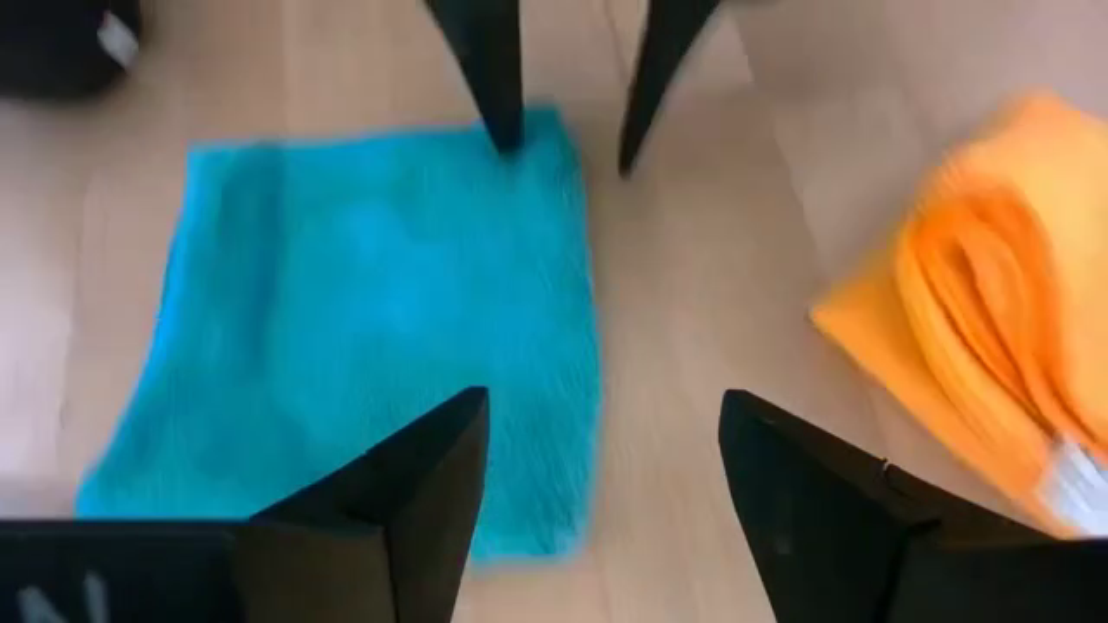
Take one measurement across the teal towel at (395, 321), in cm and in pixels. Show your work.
Actual size: about 15.3 cm
Endpoints: (163, 296), (596, 343)
Apparent size = sqrt((596 - 163)^2 + (343 - 296)^2) = 436 px
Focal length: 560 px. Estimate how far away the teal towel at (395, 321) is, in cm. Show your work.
Distance = focal length * actual size / apparent size = 560 * 15.3 / 436 = 19.7 cm
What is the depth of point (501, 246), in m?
0.192
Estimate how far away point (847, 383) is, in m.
0.172
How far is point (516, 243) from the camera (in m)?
0.192
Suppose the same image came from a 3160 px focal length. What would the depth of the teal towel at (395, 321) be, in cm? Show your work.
Distance = focal length * actual size / apparent size = 3160 * 15.3 / 436 = 110.9 cm
